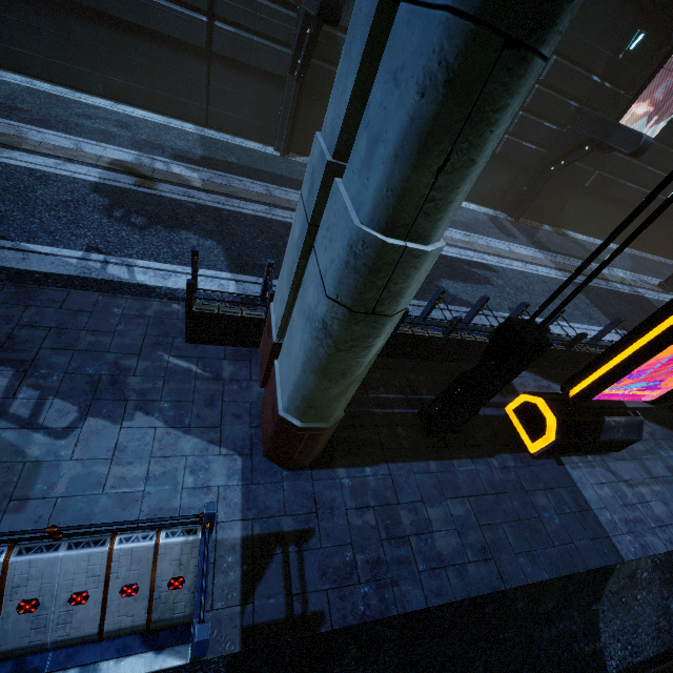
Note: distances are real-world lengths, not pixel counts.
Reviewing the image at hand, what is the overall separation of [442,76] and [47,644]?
4.95m

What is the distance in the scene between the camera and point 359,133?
2486mm

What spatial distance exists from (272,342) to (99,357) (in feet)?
8.72

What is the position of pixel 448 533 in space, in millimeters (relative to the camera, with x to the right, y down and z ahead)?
(1603, 2822, 4816)

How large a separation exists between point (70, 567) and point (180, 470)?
4.77ft

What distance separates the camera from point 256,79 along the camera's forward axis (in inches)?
465

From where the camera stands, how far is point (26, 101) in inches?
377

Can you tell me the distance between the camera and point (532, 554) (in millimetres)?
5004

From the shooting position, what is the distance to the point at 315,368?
324cm

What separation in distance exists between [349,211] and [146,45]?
43.5 feet

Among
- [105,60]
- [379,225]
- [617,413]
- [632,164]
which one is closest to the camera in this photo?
[379,225]

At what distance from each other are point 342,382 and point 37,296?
5.31m

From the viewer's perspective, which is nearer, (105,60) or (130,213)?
(130,213)

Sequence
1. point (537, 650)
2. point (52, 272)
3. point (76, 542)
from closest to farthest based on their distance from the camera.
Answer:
1. point (76, 542)
2. point (537, 650)
3. point (52, 272)

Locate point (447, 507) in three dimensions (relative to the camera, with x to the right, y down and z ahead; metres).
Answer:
(1.68, 2.58, 5.09)

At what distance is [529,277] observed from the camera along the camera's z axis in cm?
1255

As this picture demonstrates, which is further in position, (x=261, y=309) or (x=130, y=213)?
(x=130, y=213)

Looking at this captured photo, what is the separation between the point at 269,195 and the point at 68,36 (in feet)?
25.4

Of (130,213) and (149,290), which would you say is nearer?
(149,290)

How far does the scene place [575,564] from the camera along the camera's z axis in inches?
201

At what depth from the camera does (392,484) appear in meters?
5.07

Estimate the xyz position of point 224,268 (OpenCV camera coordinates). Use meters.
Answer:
(-2.42, -1.47, 7.28)

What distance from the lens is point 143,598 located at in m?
3.03
